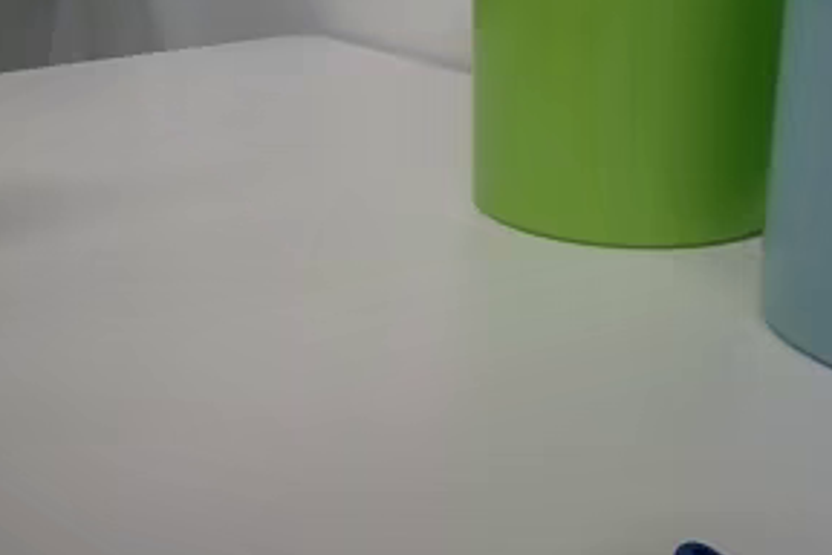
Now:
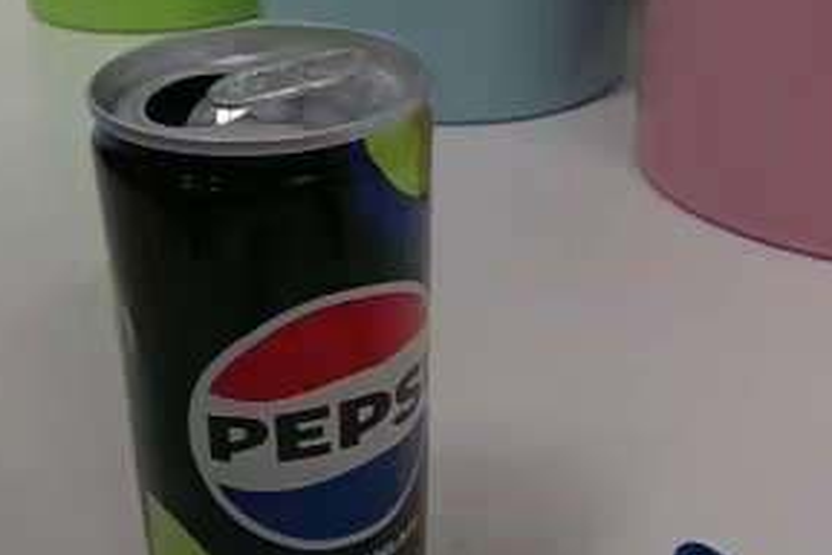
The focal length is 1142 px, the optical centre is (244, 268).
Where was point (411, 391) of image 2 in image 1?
out of view
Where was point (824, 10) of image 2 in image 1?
out of view
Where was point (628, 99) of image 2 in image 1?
out of view
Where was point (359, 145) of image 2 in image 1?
out of view
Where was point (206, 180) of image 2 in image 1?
out of view
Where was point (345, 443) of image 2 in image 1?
out of view
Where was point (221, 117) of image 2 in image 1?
out of view
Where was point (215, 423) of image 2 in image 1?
out of view
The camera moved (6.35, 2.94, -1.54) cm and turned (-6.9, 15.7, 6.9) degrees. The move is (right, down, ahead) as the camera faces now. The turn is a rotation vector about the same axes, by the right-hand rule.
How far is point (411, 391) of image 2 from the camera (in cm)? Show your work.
In image 1: out of view, so can't triangulate
Depth by eye ≈ 18.2 cm
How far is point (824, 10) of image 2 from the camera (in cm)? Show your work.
In image 1: out of view, so can't triangulate
Depth by eye ≈ 28.9 cm
